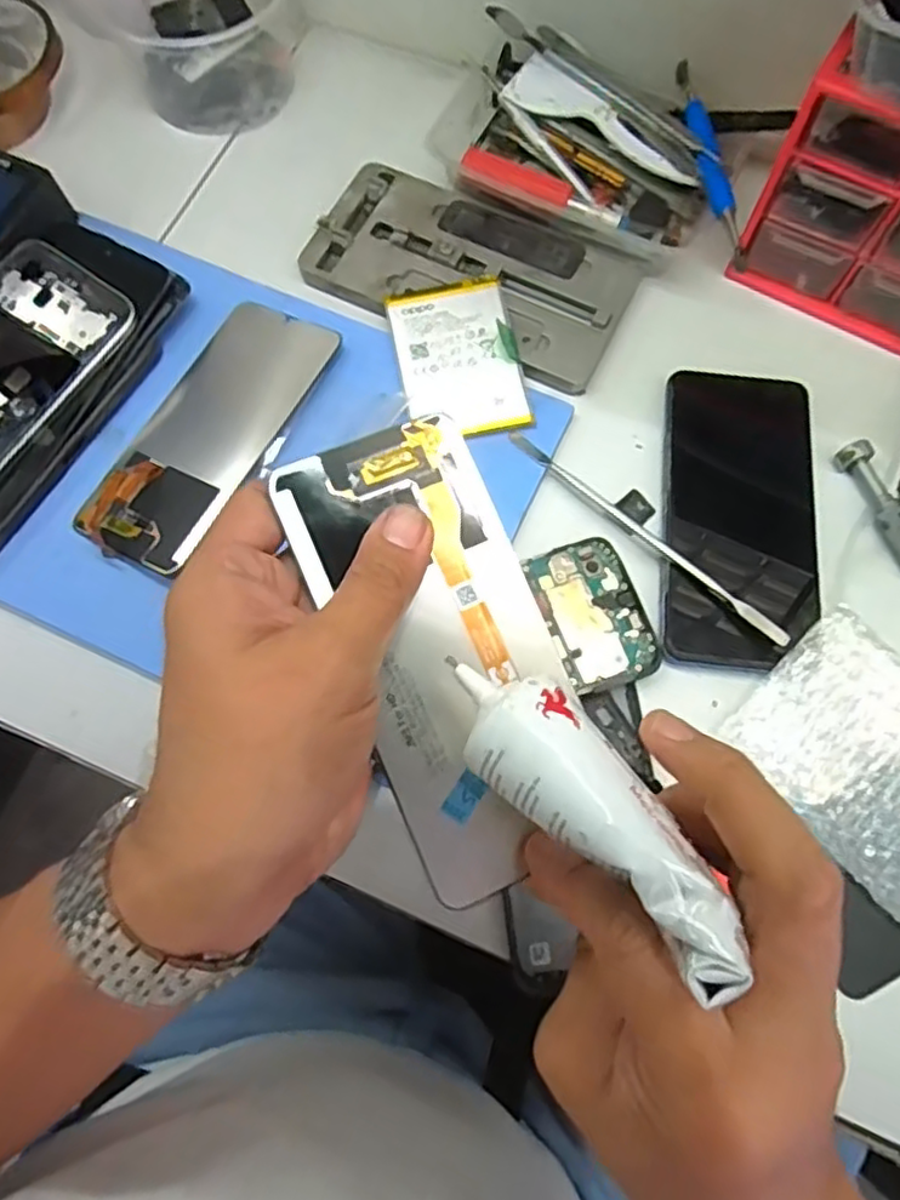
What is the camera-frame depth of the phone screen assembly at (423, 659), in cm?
25.9
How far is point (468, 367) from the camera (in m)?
0.401
